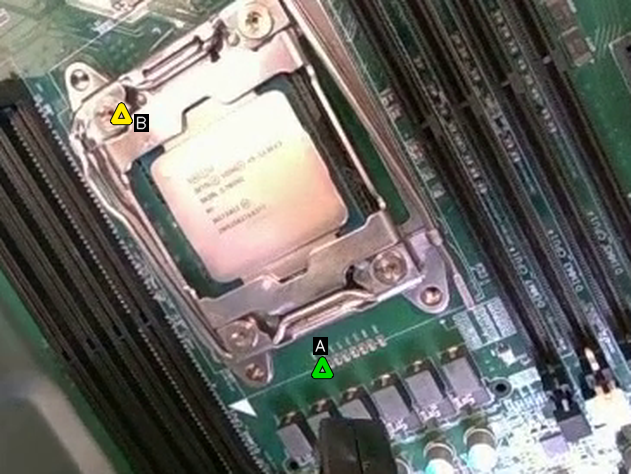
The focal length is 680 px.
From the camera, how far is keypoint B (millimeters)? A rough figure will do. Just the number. 178
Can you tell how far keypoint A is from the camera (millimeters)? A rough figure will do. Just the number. 195
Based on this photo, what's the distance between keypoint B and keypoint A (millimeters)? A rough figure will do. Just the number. 89
